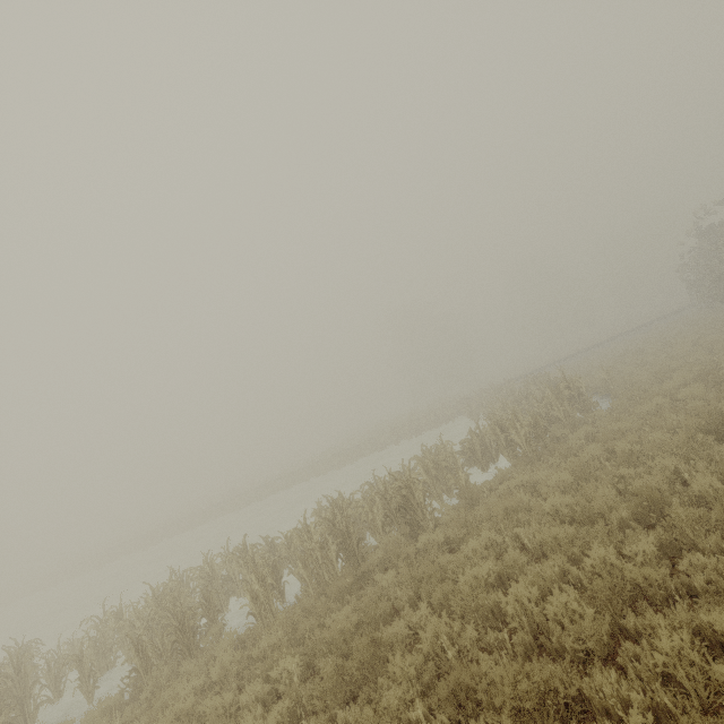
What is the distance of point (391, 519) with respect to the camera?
9.94 meters

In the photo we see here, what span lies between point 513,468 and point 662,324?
99.2 feet

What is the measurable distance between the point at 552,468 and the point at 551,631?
19.7ft

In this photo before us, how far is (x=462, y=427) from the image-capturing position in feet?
91.6

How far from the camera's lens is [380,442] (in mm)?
32438

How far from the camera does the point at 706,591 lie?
4488 mm

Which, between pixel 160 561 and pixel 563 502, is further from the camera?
pixel 160 561

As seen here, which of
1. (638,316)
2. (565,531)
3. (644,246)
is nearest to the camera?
(565,531)

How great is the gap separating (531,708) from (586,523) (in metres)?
4.18

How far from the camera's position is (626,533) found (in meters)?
6.12

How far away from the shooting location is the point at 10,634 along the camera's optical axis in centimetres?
2394

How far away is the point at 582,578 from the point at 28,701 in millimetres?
12569

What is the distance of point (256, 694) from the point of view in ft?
19.1

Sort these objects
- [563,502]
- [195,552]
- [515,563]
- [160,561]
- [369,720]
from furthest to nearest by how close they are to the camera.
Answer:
[160,561] > [195,552] > [563,502] > [515,563] > [369,720]

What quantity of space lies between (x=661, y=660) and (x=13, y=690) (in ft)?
43.7

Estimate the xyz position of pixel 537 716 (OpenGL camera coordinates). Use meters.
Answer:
(1.78, -3.59, -3.66)

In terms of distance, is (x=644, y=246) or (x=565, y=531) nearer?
(x=565, y=531)

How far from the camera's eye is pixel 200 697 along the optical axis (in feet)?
21.5

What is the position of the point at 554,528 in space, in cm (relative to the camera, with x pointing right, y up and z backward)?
(333, -288, -625)

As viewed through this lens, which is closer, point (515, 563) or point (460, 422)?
point (515, 563)
